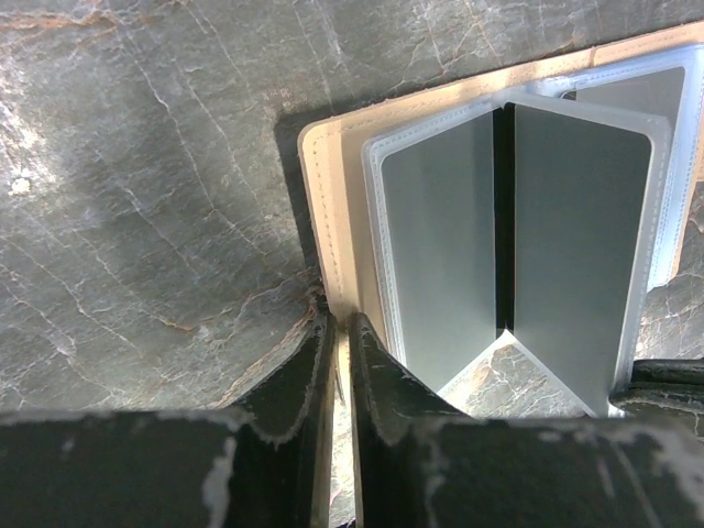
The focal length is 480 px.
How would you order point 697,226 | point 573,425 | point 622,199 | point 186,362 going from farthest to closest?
point 697,226, point 186,362, point 622,199, point 573,425

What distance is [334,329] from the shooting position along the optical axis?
0.434ft

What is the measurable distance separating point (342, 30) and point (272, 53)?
0.063ft

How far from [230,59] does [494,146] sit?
0.260ft

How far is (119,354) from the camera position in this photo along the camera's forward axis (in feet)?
0.425

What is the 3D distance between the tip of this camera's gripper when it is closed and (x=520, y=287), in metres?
0.064

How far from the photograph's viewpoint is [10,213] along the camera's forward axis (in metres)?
0.106

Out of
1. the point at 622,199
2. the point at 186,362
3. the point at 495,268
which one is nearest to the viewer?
the point at 622,199

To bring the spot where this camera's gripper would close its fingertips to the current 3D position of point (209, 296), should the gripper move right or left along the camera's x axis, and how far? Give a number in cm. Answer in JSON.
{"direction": "left", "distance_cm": 3.7}

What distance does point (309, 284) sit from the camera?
14.5cm

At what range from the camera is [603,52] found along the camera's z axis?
0.506 ft

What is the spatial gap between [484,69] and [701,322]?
20.1 centimetres

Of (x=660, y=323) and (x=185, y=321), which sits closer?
(x=185, y=321)

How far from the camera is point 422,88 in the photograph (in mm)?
135

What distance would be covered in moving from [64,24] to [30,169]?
1.26 inches

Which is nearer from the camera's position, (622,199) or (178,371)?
(622,199)

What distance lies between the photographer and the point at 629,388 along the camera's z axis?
13.4cm

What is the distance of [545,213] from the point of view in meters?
0.142

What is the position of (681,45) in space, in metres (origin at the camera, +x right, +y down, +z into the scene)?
(0.114, -0.076, 0.165)

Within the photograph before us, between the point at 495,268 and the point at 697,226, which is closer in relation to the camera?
the point at 495,268

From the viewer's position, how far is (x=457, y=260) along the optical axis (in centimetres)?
15.2

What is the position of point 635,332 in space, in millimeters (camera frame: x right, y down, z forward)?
(76, 19, 128)

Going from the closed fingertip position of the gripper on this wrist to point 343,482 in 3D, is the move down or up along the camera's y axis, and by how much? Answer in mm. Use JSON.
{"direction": "down", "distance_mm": 66}

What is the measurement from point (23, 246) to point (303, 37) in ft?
0.273

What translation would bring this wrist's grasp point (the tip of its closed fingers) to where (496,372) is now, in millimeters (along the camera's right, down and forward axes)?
(63, 26, 48)

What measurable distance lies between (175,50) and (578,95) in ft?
0.402

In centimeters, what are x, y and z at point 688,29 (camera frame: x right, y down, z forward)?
(11.6, -8.1, 16.4)
